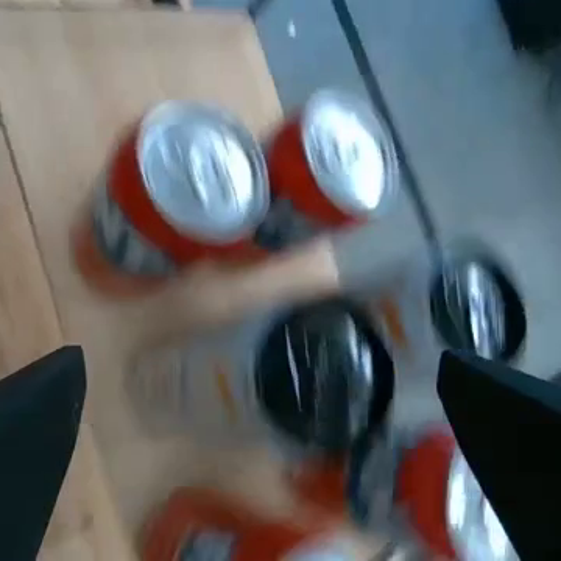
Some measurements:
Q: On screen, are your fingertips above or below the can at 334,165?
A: Below
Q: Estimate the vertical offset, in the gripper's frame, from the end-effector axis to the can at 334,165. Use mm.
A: Up by 24 mm
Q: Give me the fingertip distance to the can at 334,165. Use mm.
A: Roughly 143 mm
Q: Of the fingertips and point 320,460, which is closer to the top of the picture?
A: The fingertips
